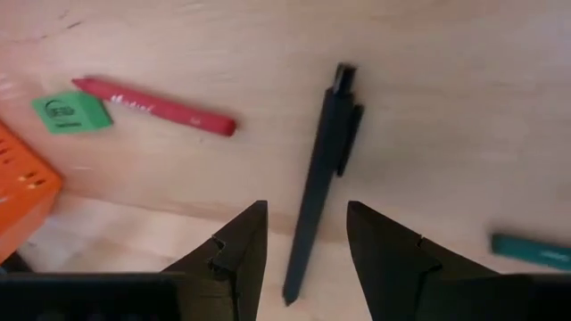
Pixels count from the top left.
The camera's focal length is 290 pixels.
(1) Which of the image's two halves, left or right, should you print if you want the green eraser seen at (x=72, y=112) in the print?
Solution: left
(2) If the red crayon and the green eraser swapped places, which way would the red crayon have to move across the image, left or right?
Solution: left
